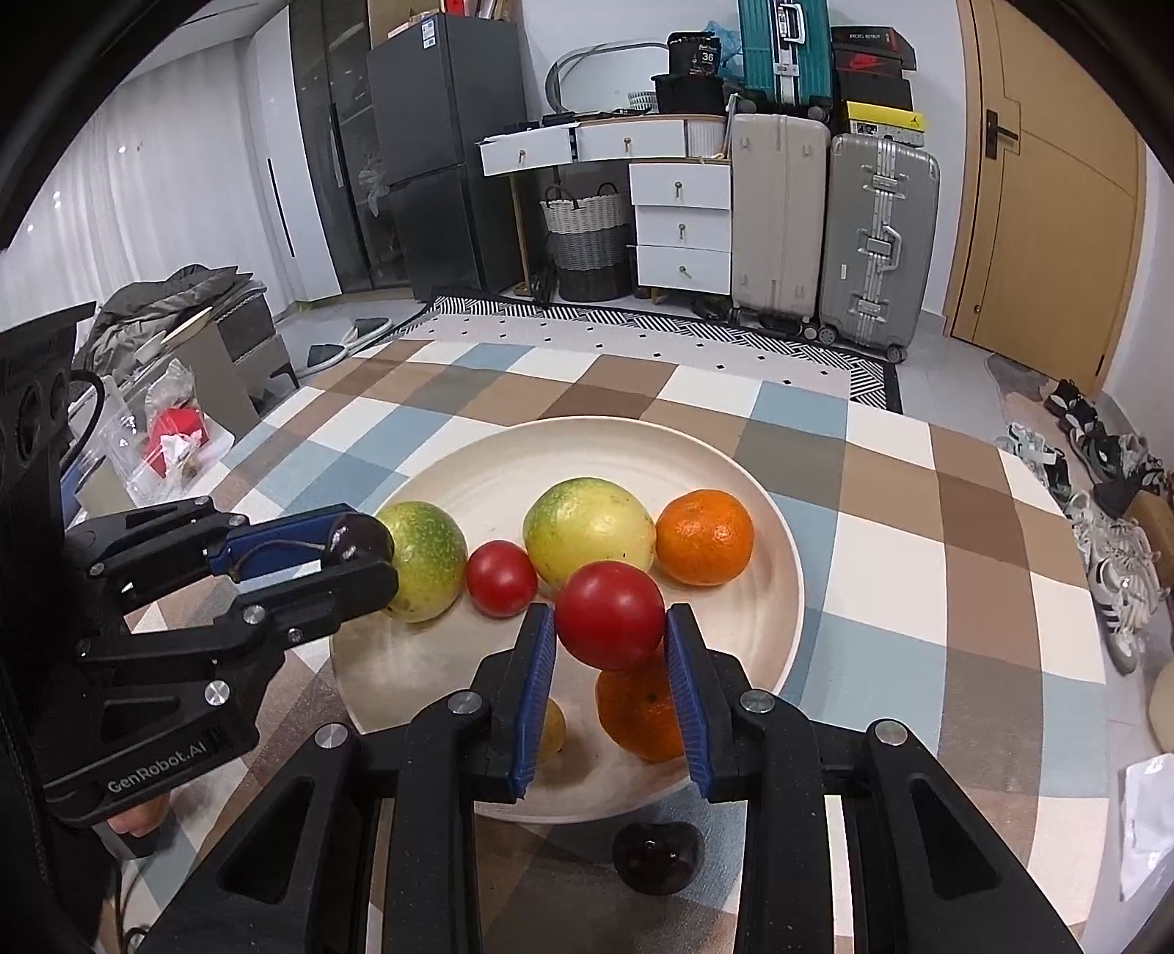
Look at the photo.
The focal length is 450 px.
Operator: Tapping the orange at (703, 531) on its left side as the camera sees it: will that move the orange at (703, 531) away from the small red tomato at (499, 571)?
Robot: yes
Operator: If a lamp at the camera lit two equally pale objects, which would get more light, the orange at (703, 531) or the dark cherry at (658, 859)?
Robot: the dark cherry
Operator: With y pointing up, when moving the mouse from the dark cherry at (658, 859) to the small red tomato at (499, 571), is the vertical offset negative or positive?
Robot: positive
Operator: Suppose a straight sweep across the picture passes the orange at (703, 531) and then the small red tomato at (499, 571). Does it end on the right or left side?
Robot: left
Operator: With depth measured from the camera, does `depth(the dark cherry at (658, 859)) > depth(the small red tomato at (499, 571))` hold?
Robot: no
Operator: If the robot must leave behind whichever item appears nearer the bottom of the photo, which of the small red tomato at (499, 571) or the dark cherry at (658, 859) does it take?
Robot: the small red tomato
